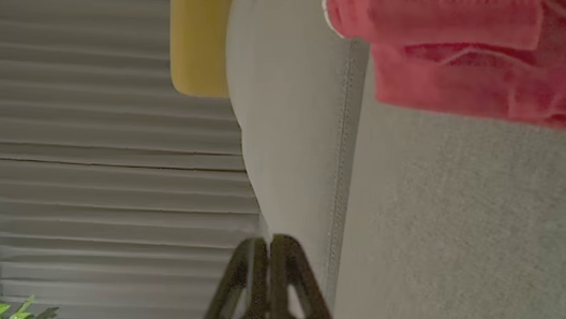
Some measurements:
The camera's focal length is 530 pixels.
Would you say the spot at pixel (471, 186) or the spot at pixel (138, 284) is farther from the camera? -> spot at pixel (138, 284)
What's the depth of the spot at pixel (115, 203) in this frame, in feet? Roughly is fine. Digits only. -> 13
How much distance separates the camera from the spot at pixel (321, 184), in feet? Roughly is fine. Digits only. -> 2
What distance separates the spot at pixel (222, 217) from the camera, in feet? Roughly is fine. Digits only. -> 13
